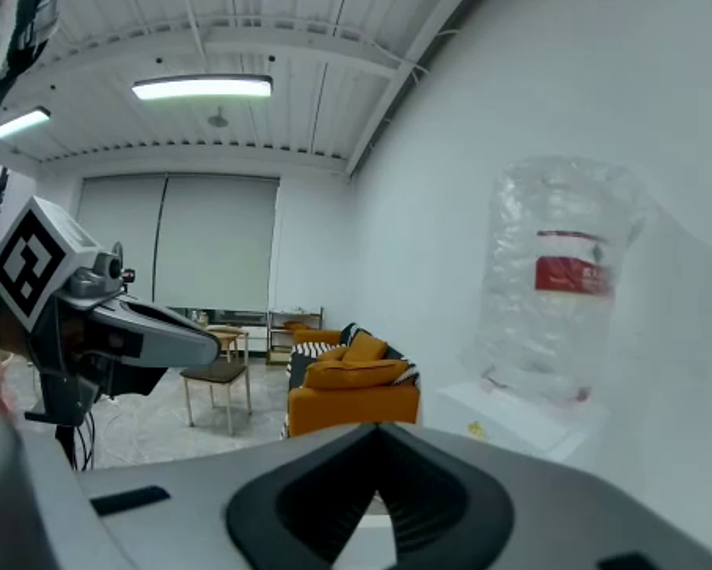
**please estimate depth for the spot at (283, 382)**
~92.8 in.

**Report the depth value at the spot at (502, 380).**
~15.6 in.

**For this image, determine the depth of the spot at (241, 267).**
~125.0 in.

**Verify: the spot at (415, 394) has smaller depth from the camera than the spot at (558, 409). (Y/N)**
N.

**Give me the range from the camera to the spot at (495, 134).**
~30.7 in.

